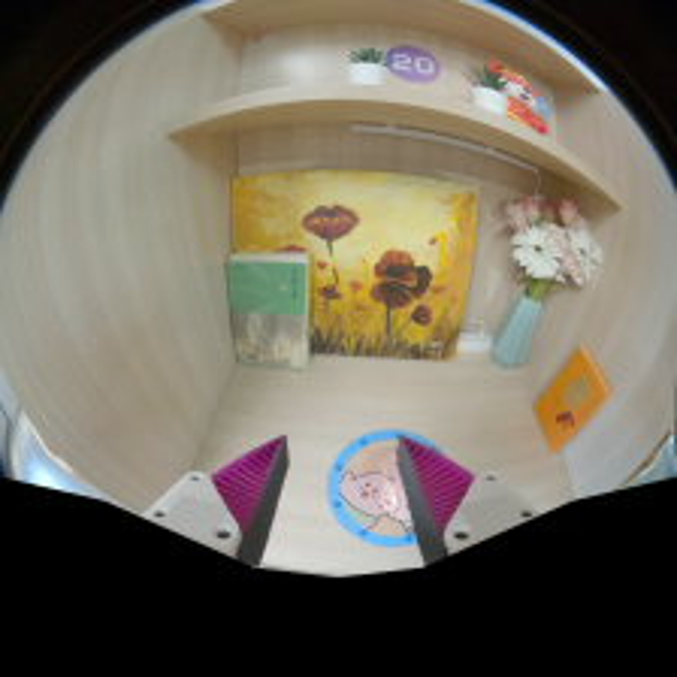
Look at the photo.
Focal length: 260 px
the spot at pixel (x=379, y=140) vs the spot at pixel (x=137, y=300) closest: the spot at pixel (x=137, y=300)
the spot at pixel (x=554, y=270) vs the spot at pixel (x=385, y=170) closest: the spot at pixel (x=554, y=270)
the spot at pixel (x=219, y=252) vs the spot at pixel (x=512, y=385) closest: the spot at pixel (x=219, y=252)
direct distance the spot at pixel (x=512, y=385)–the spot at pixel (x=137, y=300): 29.4 in
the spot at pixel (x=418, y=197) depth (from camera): 17.0 in
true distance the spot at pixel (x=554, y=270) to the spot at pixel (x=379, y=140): 16.6 in
